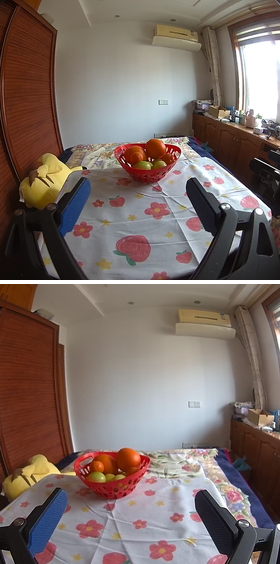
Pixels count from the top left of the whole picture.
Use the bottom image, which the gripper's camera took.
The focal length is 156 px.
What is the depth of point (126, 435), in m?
2.322
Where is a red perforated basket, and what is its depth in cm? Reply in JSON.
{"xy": [114, 490], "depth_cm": 40.4}
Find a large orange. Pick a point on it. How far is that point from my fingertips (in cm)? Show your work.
Where the fingertips would meet: at (132, 487), depth ≈ 12.9 cm
Large orange: at (128, 459), depth ≈ 49.1 cm
Ahead = object depth − fingertip depth = 49.1 − 12.9 = 36.2 cm
Right of the fingertips ≈ -1.0 cm
Down from the fingertips ≈ 1.1 cm
Straight-line distance = √(ahead² + right² + down²) = √(36.2² + (-1.0)² + 1.1²) = 36.2 cm
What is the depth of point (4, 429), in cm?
73.0
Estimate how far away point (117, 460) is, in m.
0.512
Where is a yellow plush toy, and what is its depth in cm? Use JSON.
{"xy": [32, 477], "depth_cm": 72.7}
